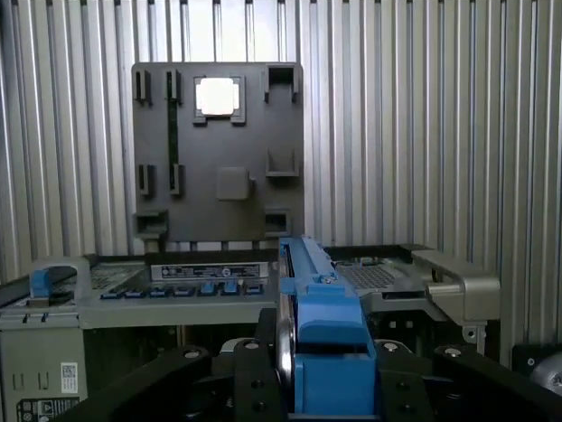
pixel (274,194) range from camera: 17.5 inches.
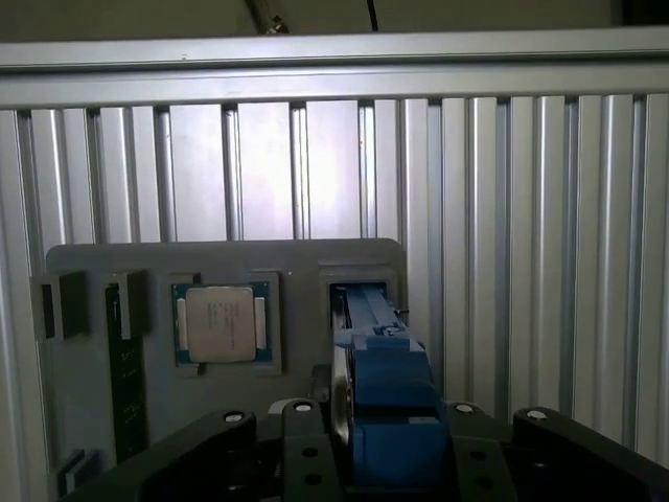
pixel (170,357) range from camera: 9.3 inches.
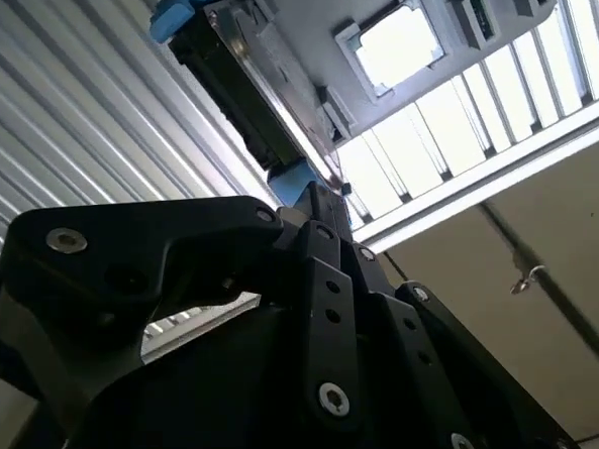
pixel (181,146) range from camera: 13.0 inches.
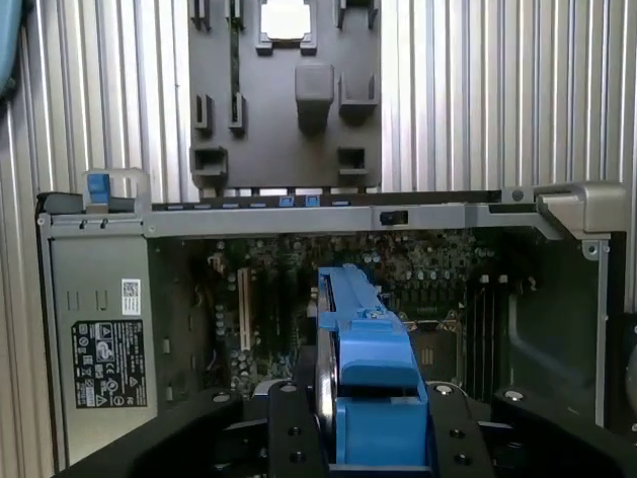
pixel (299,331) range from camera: 16.9 inches.
